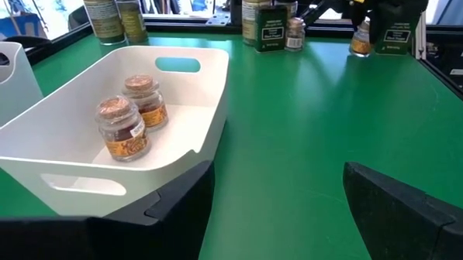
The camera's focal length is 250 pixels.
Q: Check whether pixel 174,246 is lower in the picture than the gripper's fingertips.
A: Yes.
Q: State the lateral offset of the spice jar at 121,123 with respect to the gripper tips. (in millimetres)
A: Left: 130 millimetres.
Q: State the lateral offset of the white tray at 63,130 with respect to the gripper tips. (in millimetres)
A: Left: 177 millimetres.
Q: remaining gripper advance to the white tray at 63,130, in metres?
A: 0.111 metres.
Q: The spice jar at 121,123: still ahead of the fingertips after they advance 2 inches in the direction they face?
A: Yes.
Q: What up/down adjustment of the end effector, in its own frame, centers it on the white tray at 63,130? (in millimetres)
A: Down: 21 millimetres.
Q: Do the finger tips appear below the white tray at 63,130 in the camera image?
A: Yes.
